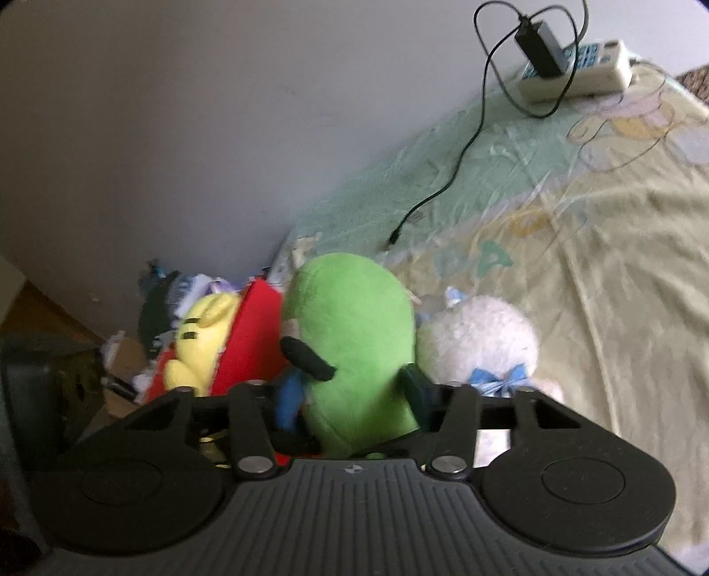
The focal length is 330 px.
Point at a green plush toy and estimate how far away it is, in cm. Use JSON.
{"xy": [348, 331], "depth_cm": 13.6}
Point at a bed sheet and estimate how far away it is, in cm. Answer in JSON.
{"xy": [577, 216], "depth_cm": 22.0}
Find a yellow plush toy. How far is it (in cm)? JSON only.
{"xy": [203, 332], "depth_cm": 23.0}
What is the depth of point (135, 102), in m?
0.54
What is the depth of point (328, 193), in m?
0.69
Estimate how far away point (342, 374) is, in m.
0.13
